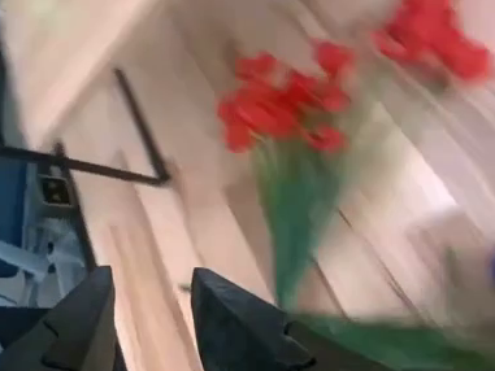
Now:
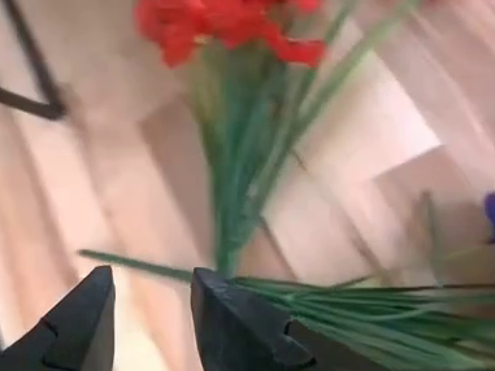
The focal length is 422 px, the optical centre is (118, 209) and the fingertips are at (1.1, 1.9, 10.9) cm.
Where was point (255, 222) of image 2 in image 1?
[311, 267]
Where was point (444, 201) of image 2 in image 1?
[466, 258]
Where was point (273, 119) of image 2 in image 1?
[318, 185]
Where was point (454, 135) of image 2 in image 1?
[472, 203]
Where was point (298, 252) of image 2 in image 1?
[347, 294]
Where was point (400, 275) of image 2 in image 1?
[430, 317]
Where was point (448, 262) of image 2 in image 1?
[470, 308]
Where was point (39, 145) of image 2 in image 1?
[150, 205]
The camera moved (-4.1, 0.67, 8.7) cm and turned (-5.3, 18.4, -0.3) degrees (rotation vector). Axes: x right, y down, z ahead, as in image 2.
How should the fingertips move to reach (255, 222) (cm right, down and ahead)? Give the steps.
Match in image 1: (311, 267)
Lens distortion: small
Without the rotation = (311, 267) rotated by (5.3, -18.4, 0.3) degrees = (163, 225)
Parallax in x = 163 - 255 = -92 px
Pixels from centre = 163 - 118 = 45 px
Depth = (focal length * move right - pixels from centre * move ahead) / parallax = (422 * (-4.1) - 45 * 8.7) / (-92) = (-1730.2 - 391.5) / (-92) = -2121.7 / (-92) = 23.1 cm
Right of the camera = (x - centre x) * depth / focal length = (255 - 118) * 23.1 / 422 = 7.5 cm
Down from the camera = (y - centre y) * depth / focal length = (222 - 209) * 23.1 / 422 = 0.7 cm
Offset = (right, down, depth) - fingertips = (7.5, 0.7, 23.1) - (1.1, 1.9, 10.9) = (6.4, -1.2, 12.2) cm
Between the fingers? no
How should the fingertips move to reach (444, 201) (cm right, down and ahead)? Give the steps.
Match in image 1: (466, 258)
Lens distortion: small
Without the rotation = (466, 258) rotated by (5.3, -18.4, 0.3) degrees = (280, 215)
Parallax in x = 280 - 444 = -164 px
Pixels from centre = 280 - 118 = 162 px
Depth = (focal length * move right - pixels from centre * move ahead) / parallax = (422 * (-4.1) - 162 * 8.7) / (-164) = (-1730.2 - 1409.4) / (-164) = -3139.6 / (-164) = 19.1 cm
Right of the camera ~ 15.0 cm
Down from the camera ~ -0.4 cm
Offset = (right, down, depth) - fingertips = (15.0, -0.4, 19.1) - (1.1, 1.9, 10.9) = (13.9, -2.3, 8.2) cm
Between the fingers? no
